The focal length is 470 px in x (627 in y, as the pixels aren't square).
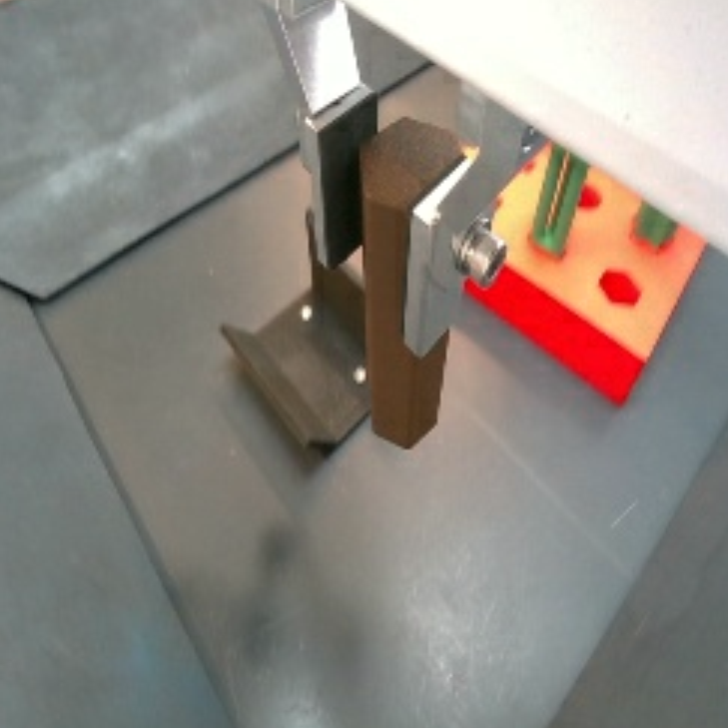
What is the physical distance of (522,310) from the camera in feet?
1.400

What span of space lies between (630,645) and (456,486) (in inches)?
5.35

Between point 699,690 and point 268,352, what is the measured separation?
349mm

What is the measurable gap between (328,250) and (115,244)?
0.433 meters

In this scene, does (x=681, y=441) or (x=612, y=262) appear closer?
(x=681, y=441)

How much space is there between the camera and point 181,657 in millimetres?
292

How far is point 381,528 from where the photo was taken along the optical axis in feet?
1.151

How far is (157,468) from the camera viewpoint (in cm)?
37.7

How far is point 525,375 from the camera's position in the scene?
41.6 centimetres

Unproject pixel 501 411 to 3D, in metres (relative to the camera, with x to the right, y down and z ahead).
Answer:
(0.118, 0.031, 0.399)

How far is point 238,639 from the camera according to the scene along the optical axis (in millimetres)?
315

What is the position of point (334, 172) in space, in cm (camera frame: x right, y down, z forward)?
(-0.9, -4.2, 13.8)

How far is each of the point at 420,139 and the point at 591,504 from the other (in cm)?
30.2

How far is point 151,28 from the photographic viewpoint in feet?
1.690

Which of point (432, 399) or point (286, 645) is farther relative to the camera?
point (286, 645)

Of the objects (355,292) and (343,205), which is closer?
(343,205)

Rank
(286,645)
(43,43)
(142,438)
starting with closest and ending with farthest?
1. (286,645)
2. (142,438)
3. (43,43)

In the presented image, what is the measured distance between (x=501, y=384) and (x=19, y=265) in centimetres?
47.1

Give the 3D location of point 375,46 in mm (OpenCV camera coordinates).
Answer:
(17, -327, 642)

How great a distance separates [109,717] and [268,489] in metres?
0.152

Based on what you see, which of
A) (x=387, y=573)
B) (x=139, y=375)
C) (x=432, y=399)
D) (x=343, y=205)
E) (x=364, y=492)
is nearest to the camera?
(x=343, y=205)

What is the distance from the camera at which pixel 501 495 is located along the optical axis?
0.362 metres

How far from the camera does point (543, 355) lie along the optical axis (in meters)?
0.427
